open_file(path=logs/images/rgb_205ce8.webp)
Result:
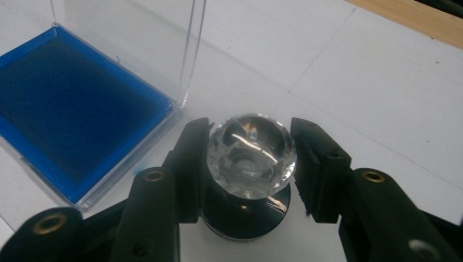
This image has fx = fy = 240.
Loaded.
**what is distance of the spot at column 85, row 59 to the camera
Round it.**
about 18 centimeters

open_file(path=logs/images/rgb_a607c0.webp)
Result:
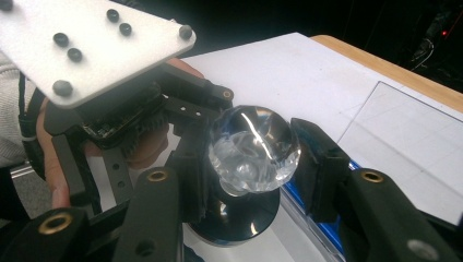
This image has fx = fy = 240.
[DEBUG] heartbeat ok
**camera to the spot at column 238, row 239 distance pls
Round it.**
about 10 centimeters

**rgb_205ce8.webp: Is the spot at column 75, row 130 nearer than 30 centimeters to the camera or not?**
yes

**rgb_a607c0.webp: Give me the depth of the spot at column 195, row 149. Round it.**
about 8 centimeters

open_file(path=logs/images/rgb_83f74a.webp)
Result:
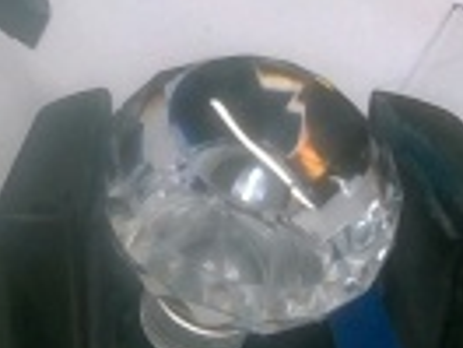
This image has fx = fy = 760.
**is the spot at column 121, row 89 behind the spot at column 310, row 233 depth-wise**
yes

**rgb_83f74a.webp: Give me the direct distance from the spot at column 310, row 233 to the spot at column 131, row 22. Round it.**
about 35 centimeters

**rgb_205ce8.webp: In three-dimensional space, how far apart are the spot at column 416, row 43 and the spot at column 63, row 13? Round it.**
about 34 centimeters

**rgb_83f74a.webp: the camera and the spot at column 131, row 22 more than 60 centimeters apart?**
no

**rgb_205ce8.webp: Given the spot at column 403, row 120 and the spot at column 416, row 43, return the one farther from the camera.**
the spot at column 416, row 43

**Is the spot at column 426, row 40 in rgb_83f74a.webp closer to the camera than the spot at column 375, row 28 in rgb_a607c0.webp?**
yes

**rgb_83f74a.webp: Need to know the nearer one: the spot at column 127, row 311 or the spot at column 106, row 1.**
the spot at column 127, row 311

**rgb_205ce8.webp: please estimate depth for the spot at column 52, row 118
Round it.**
about 15 centimeters

